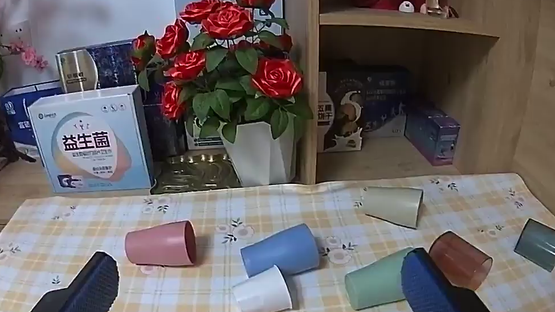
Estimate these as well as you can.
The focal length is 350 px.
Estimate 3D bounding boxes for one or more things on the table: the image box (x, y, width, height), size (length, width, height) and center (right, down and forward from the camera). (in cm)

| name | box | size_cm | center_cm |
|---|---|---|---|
| red plastic cup | [125, 221, 70, 45] | [11.2, 4.9, 7.0] | [-17.9, 14.8, 50.8] |

